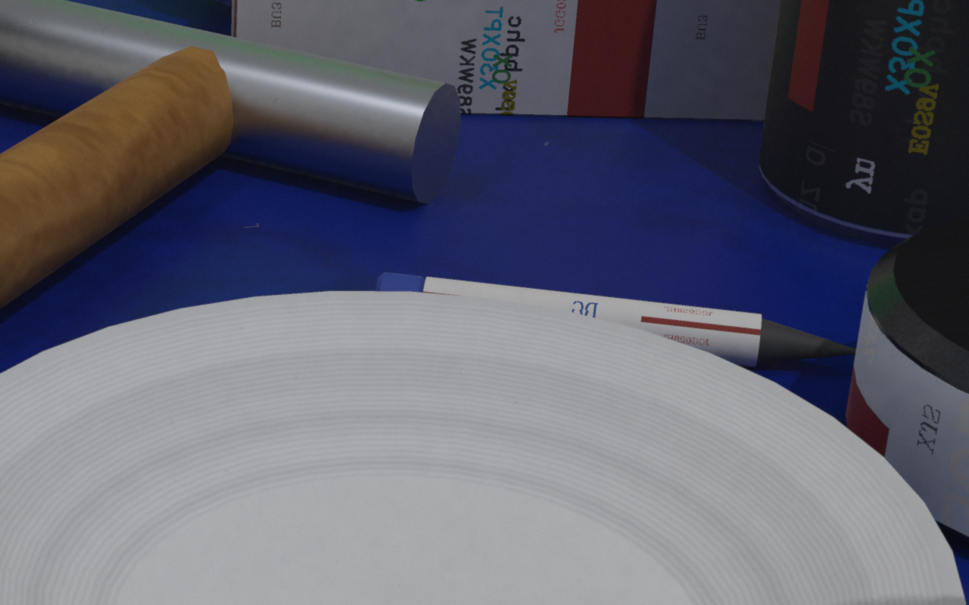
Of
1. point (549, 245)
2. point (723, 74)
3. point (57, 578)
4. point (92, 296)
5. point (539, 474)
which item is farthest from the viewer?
point (723, 74)

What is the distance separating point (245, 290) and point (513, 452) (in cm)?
8.8

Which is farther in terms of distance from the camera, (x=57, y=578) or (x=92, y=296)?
(x=92, y=296)

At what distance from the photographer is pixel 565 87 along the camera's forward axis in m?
0.55

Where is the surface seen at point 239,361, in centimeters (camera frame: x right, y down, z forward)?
(-4.2, 1.0, 40.1)

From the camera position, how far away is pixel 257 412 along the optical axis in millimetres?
396

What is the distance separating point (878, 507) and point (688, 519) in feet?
0.11

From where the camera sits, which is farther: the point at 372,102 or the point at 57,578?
the point at 372,102

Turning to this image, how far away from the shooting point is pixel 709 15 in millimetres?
551

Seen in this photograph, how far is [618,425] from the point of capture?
15.66 inches

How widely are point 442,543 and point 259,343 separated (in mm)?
53

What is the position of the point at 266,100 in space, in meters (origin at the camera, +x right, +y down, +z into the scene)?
(-0.047, -0.044, 0.502)

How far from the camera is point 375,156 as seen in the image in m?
0.49

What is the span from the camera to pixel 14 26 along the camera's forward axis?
522 millimetres

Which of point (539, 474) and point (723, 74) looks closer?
point (539, 474)

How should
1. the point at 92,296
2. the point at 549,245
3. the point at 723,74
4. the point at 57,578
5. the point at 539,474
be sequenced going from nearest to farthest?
the point at 57,578 < the point at 539,474 < the point at 92,296 < the point at 549,245 < the point at 723,74

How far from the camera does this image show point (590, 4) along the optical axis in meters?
0.55

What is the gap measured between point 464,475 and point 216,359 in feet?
0.15

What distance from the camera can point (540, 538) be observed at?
14.95 inches

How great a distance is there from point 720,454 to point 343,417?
0.07 meters

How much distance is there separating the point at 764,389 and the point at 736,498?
23mm

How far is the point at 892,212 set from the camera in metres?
0.50

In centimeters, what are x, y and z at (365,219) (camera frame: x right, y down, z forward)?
(-2.6, -1.8, 49.7)
